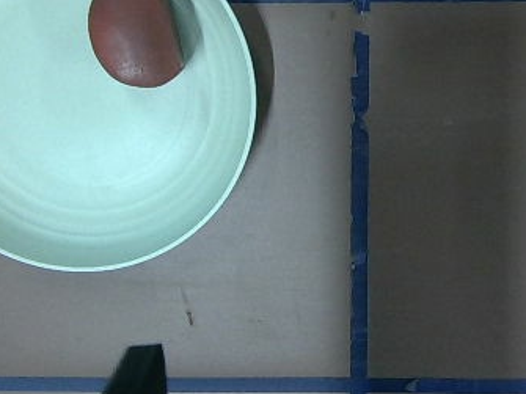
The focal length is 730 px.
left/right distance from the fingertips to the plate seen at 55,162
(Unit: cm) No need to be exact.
Probably 17 centimeters left.
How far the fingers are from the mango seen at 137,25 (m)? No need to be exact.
Close to 0.25 meters.
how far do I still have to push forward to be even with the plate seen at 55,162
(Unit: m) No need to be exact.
0.26 meters more.
